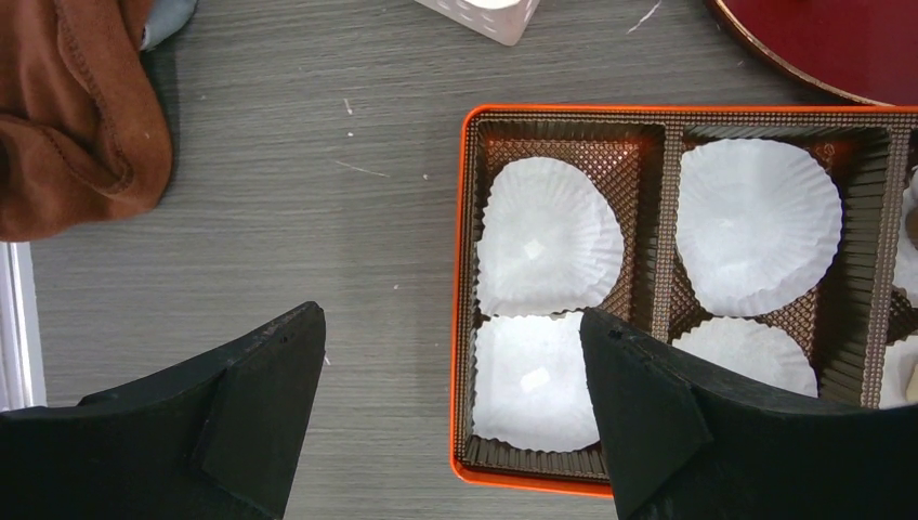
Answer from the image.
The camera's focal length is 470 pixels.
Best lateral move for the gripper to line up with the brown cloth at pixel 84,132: left.
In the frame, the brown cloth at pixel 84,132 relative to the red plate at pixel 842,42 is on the left.
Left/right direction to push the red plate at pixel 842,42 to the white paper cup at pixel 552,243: left.
